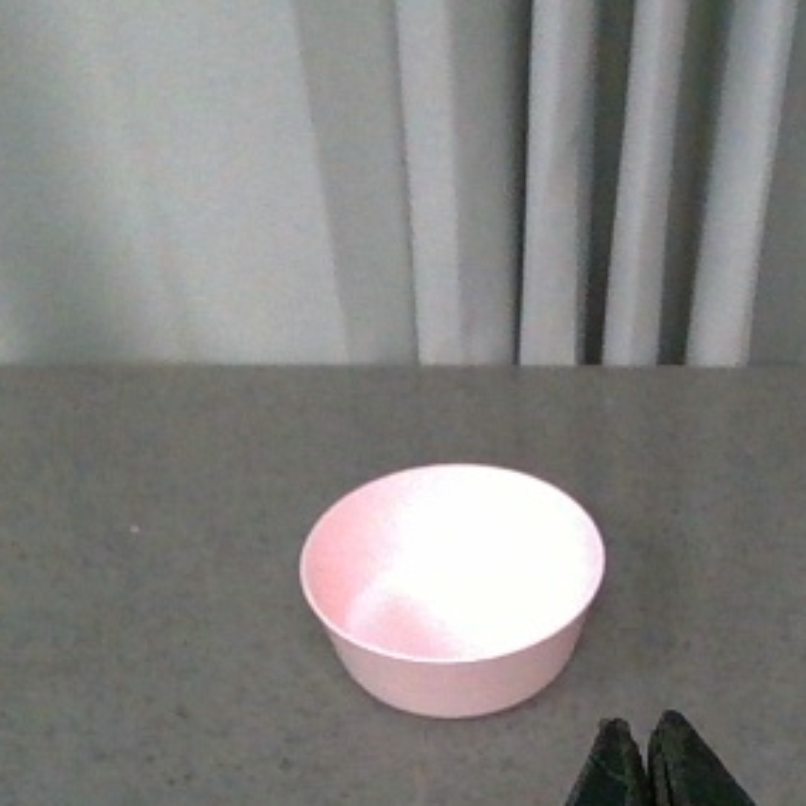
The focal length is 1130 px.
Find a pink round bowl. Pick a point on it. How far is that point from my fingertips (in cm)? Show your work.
Where the fingertips would meet: pixel (637, 747), depth ~ 10.0 cm
Pink round bowl: pixel (451, 578), depth ~ 50.2 cm
Ahead = object depth - fingertip depth = 50.2 - 10.0 = 40.2 cm
Right of the fingertips ~ -5.1 cm
Down from the fingertips ~ 1.5 cm
Total distance = sqrt(ahead**2 + right**2 + down**2) = sqrt(40.2**2 + (-5.1)**2 + 1.5**2) = 40.5 cm
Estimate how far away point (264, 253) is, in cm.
63.2
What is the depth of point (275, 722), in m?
0.440
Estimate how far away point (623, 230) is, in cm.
61.6
